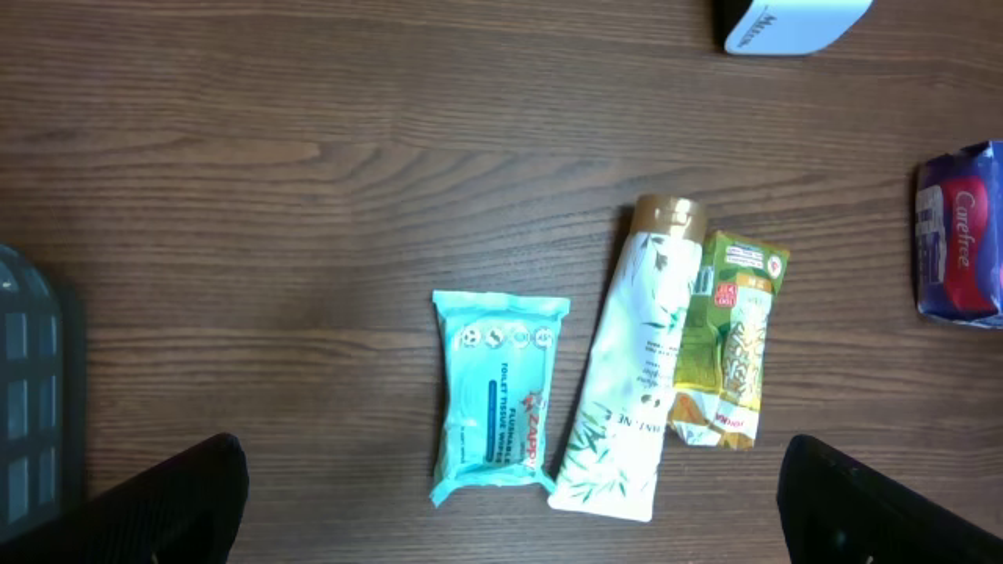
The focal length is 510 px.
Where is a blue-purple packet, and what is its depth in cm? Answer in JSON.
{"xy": [959, 190], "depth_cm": 35.7}
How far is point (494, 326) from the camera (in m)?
0.32
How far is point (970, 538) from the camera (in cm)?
6.1
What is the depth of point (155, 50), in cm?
32.5
